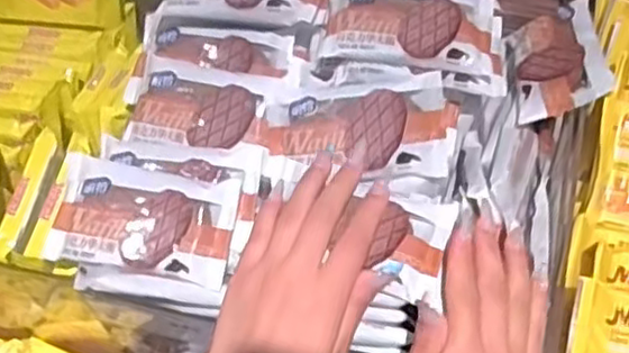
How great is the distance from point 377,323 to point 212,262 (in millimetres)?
105

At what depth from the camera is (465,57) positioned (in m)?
0.468

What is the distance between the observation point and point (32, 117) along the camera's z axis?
0.549 metres

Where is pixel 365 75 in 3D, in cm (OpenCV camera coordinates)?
(3.3, -6.4, 47.7)

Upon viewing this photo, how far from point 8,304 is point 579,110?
49.3cm

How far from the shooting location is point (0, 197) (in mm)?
516

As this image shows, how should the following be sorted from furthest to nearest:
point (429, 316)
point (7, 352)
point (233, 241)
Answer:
1. point (7, 352)
2. point (233, 241)
3. point (429, 316)

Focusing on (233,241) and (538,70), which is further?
(538,70)

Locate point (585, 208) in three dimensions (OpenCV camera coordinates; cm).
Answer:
(17.9, 2.1, 49.4)

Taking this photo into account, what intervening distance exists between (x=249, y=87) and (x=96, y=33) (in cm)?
19.9

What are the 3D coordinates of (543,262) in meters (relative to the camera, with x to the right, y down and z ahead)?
(0.150, 0.056, 0.491)

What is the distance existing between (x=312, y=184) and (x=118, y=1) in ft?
0.918

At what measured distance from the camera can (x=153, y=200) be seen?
45.6cm

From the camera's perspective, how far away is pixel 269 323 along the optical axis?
0.407 meters

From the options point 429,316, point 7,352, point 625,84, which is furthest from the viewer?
point 7,352

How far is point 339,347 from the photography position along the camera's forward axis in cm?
41.7

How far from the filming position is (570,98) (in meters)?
0.503

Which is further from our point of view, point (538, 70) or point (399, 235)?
point (538, 70)

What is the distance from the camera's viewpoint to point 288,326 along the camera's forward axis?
407 millimetres

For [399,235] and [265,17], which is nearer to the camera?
[399,235]

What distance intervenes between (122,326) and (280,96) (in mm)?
270

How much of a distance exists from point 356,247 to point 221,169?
10.5cm

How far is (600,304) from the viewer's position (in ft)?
1.500
